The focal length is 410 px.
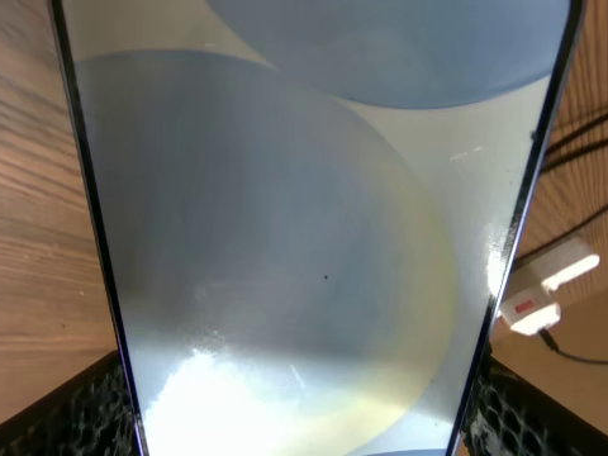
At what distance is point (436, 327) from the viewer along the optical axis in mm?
80

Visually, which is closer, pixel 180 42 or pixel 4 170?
pixel 180 42

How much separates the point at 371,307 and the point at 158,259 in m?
0.041

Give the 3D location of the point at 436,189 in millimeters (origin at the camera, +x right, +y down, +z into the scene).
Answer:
(23, -7, 70)

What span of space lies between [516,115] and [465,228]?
2.0 cm

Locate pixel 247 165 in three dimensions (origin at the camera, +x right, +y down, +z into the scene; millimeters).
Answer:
(-9, -10, 68)

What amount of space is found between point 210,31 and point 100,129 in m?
0.024

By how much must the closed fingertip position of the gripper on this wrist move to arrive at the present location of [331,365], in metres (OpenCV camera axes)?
(0.006, -0.006, -0.011)

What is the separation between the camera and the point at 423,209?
0.071 m

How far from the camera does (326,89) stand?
6.4 cm

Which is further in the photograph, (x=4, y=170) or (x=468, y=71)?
(x=4, y=170)

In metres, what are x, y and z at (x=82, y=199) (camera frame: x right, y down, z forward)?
(-0.087, -0.011, 0.162)

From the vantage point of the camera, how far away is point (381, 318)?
0.261 ft

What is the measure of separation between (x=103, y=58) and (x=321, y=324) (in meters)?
0.059

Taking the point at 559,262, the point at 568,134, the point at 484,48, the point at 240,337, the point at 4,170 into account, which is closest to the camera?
the point at 484,48

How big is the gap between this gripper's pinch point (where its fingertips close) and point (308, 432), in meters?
0.013

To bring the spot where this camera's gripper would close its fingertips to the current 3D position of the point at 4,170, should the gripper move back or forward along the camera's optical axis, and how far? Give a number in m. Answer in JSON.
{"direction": "forward", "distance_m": 0.045}

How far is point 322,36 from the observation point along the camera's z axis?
6.0 cm

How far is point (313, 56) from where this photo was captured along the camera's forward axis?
62 millimetres

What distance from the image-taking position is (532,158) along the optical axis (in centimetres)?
6.7

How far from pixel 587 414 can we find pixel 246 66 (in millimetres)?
868

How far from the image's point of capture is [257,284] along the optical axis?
7.7cm

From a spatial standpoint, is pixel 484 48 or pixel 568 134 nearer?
pixel 484 48

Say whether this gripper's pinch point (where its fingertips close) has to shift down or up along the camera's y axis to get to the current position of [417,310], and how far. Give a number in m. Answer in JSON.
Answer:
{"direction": "up", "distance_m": 0.018}

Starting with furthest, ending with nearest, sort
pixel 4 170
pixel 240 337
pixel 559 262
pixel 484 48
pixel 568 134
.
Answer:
pixel 559 262
pixel 568 134
pixel 4 170
pixel 240 337
pixel 484 48

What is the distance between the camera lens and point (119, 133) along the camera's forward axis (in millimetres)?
66

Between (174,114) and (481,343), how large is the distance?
7.1cm
